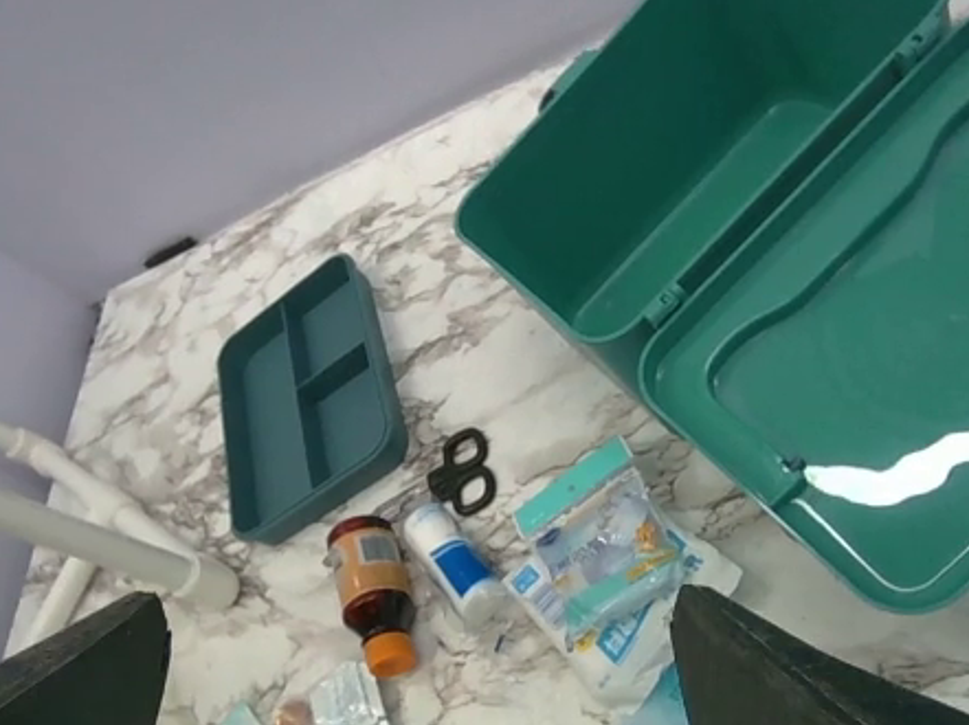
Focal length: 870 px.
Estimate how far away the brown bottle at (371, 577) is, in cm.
55.5
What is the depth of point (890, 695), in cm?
9.3
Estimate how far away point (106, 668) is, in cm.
12.1
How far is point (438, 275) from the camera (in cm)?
66.7
